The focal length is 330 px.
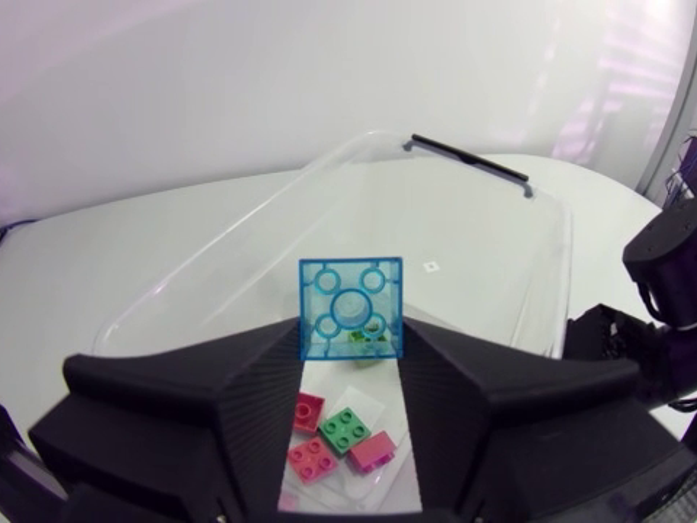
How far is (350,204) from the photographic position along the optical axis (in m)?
0.278

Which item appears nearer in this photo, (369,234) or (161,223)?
(369,234)

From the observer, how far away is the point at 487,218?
262 millimetres

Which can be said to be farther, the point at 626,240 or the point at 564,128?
the point at 564,128

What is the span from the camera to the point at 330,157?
0.770 feet

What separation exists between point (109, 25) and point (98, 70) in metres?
0.073

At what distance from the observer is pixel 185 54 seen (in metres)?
0.364

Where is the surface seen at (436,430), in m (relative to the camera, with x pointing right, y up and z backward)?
(0.020, -0.039, -0.066)

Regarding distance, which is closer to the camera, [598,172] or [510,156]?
[510,156]

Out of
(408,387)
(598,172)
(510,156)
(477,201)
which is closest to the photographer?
(408,387)

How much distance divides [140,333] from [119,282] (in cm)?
29.4

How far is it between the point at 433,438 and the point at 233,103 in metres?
0.515

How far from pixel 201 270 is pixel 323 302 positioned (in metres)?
0.093

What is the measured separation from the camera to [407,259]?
0.413 meters

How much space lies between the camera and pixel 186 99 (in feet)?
1.361

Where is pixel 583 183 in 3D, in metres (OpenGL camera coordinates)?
(0.541, 0.168, -0.603)

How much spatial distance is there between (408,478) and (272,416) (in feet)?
0.757

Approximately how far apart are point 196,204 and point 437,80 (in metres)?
0.467

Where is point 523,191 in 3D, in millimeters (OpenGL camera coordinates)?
(139, 54, -230)

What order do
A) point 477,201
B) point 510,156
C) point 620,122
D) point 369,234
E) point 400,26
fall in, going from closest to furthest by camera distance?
1. point 477,201
2. point 369,234
3. point 400,26
4. point 510,156
5. point 620,122

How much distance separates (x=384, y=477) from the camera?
234 mm

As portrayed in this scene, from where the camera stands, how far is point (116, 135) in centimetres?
40.8

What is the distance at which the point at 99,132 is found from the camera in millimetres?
391
